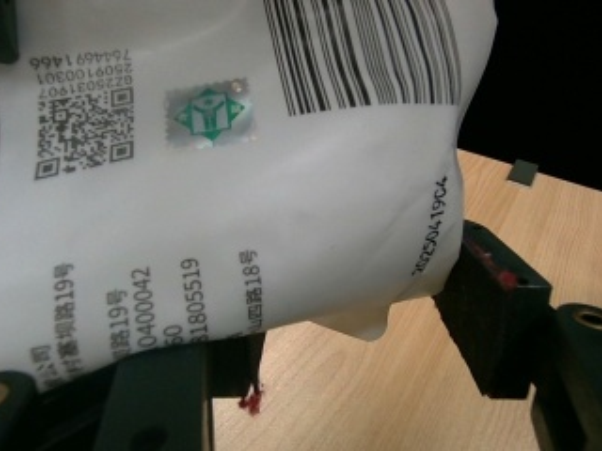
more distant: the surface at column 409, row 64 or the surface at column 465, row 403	The surface at column 465, row 403.
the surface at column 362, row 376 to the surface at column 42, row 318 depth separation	14.5 centimetres.
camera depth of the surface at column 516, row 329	6.7 centimetres.
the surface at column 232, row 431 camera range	17.1 centimetres.
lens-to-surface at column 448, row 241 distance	6.8 centimetres.
